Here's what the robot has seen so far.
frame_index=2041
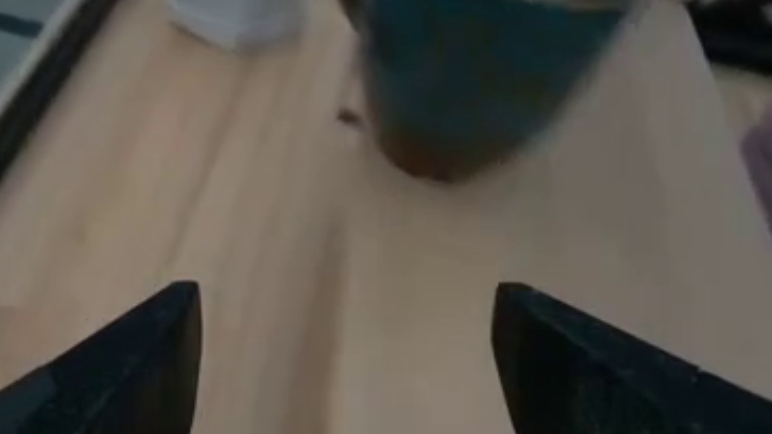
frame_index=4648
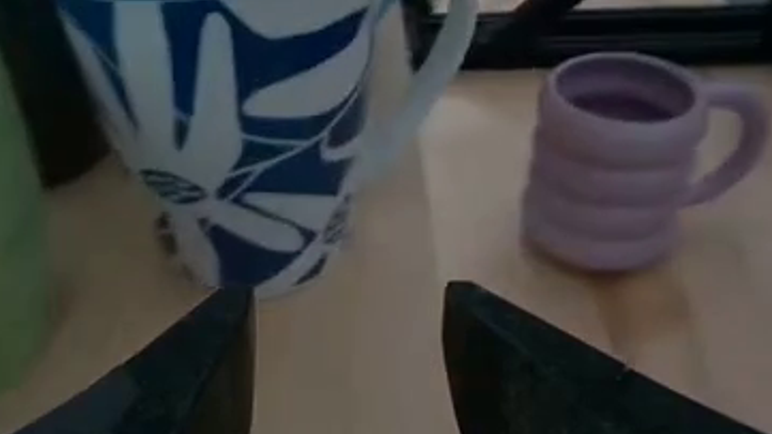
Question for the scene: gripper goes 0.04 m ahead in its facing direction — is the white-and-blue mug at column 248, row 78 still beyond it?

yep

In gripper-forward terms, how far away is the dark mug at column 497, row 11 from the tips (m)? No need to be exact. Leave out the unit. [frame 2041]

0.13

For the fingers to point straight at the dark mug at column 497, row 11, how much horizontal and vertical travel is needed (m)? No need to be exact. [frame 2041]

right 0.05, then up 0.04

